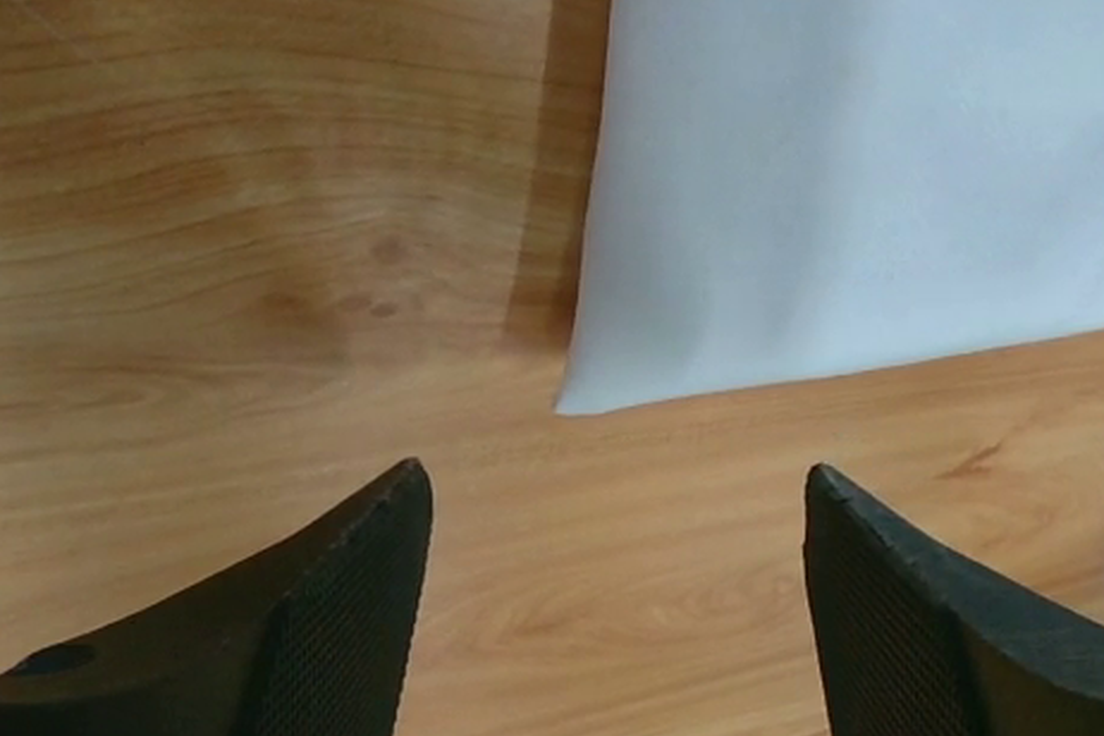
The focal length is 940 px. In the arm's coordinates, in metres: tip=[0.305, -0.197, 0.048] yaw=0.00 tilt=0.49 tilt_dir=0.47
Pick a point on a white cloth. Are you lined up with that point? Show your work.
White cloth: at (983, 68)
Going straight down, the gripper lands at: (547, 390)
Offset right in the image: about 0.076 m
Offset up in the image: about 0.052 m
Image right, in the arm's axes = (cos(yaw), sin(yaw)) = (cos(0.00), sin(0.00)) = (1.000, 0.000)
Image up, in the arm's axes = (-sin(yaw), cos(yaw)) = (0.000, 1.000)
Move = offset right * image right + offset up * image up = 0.076 * (1.000, 0.000) + 0.052 * (0.000, 1.000) = (0.076, 0.052) m
Target = tip + move = (0.305, -0.197) + (0.076, 0.052) = (0.381, -0.145) m
Distance to move = sqrt(0.076^2 + 0.052^2) = 0.092 m
Lined up (within 0.02 m)? 0.092 >= 0.02, so no
